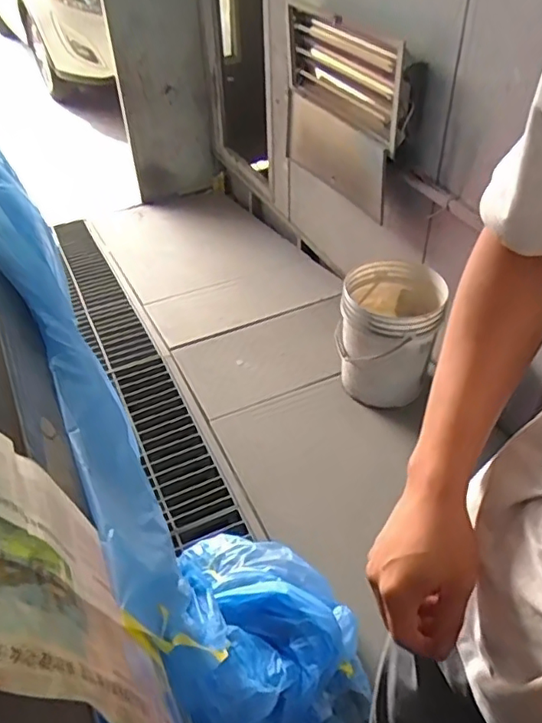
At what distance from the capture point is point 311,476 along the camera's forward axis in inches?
73.60

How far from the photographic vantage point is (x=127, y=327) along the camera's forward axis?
2.214 meters

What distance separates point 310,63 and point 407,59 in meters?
0.778

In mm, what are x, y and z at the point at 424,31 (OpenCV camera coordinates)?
(413, -889, 1550)

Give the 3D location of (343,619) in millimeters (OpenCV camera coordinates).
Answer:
(154, 549, 1223)

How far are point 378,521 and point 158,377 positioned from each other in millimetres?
876

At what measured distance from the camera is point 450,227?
162.4 cm

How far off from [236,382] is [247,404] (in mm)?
110

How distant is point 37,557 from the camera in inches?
16.17

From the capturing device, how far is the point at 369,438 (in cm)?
199.2

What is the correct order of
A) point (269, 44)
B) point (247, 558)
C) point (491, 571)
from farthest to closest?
1. point (269, 44)
2. point (247, 558)
3. point (491, 571)

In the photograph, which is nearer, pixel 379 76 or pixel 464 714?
pixel 464 714

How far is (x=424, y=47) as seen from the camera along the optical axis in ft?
5.168

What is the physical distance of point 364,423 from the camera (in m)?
1.968

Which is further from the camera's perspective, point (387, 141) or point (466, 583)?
point (387, 141)

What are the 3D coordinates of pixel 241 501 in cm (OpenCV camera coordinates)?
(-7.9, 37.5, 154.8)

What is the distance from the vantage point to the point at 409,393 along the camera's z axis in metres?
1.752

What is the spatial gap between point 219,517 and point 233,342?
725 mm

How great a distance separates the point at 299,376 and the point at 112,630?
1.450 m

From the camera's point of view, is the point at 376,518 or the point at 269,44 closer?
the point at 376,518

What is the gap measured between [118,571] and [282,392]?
4.343ft

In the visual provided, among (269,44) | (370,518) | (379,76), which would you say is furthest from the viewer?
(269,44)

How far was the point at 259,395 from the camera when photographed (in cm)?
185.5
